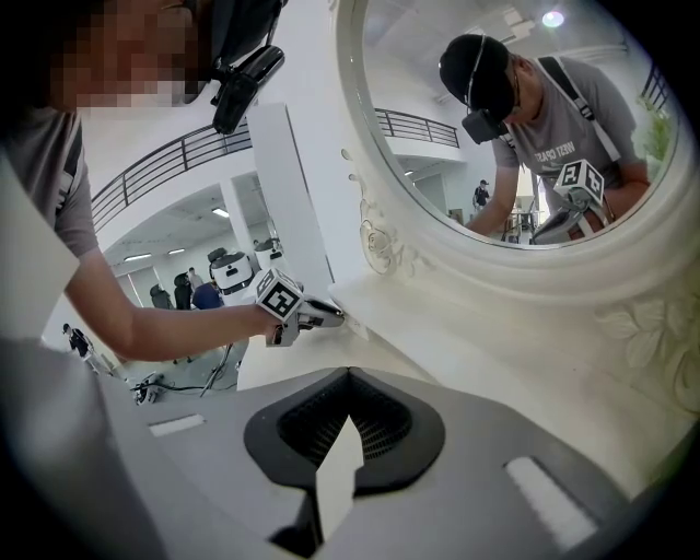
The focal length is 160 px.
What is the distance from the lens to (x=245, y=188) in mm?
2989

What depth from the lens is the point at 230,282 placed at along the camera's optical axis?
202.3 cm

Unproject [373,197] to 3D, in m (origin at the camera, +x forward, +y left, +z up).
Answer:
(0.307, -0.046, 0.168)

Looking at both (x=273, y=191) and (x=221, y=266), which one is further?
(x=221, y=266)

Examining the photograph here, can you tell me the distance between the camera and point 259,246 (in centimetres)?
222.8

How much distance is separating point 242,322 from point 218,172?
353.4cm

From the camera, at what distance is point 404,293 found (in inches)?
12.20

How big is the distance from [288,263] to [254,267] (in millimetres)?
1914

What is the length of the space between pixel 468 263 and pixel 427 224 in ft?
0.280

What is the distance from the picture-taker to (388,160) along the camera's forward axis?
261mm

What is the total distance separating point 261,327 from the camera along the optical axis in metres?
0.277

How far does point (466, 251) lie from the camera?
0.175 metres

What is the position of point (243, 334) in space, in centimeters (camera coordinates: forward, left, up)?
(26.0, 19.2, -9.5)

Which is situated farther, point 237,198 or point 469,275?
point 237,198

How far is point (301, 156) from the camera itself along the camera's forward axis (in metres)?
0.823

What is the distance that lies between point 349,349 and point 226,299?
2487 millimetres

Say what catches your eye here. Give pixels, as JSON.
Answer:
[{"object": "bare forearm", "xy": [164, 329]}]

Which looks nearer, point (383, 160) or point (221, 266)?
point (383, 160)
